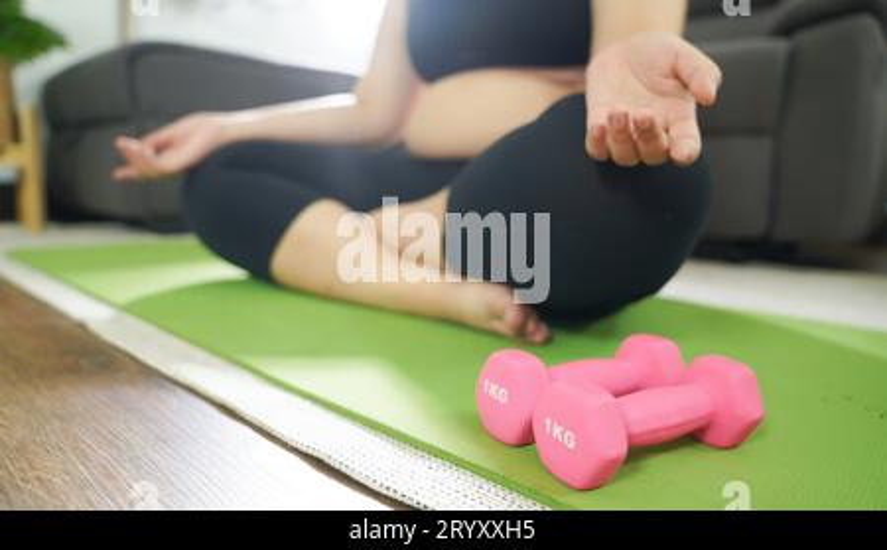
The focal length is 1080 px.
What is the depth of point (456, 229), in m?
1.204
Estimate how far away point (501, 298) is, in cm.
115.3
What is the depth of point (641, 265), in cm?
111.0
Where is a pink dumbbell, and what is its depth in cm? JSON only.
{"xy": [643, 418], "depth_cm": 81.0}
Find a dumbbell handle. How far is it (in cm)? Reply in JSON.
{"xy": [665, 414], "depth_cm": 82.3}
